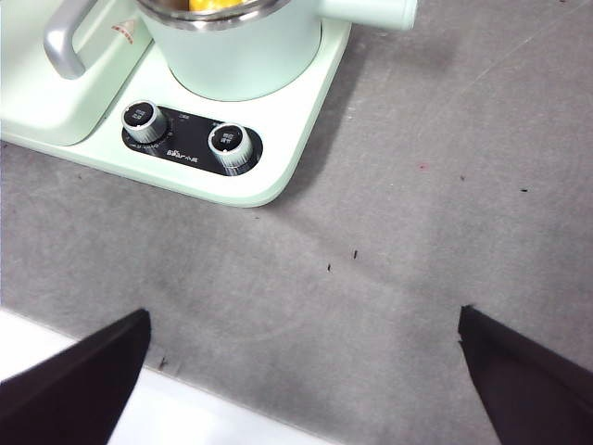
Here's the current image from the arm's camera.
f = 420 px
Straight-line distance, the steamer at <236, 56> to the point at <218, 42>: 0.7in.
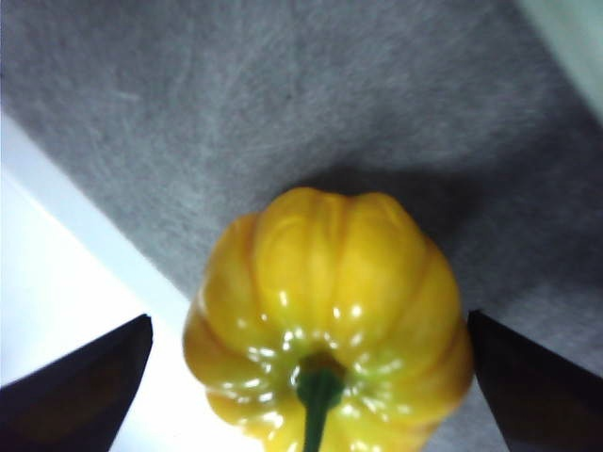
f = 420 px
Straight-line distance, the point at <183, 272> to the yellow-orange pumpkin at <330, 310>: 3.5in.
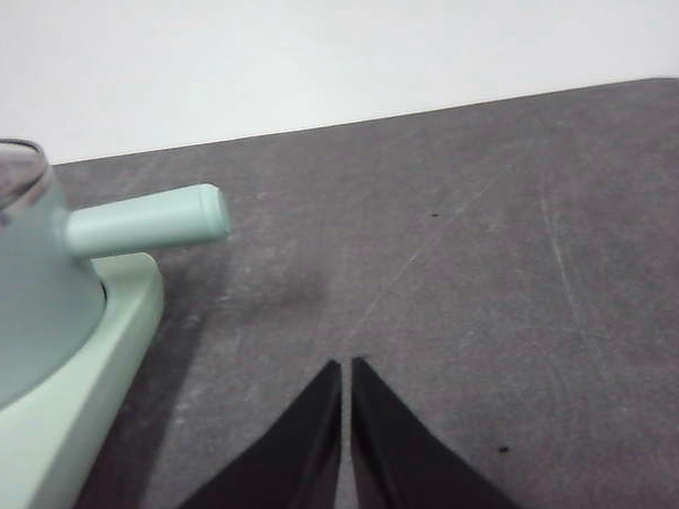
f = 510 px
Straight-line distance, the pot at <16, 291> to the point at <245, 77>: 20.5in.
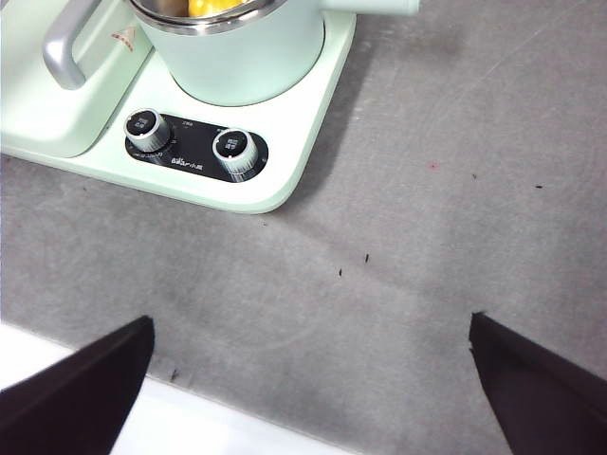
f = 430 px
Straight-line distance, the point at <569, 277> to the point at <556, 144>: 5.0in.
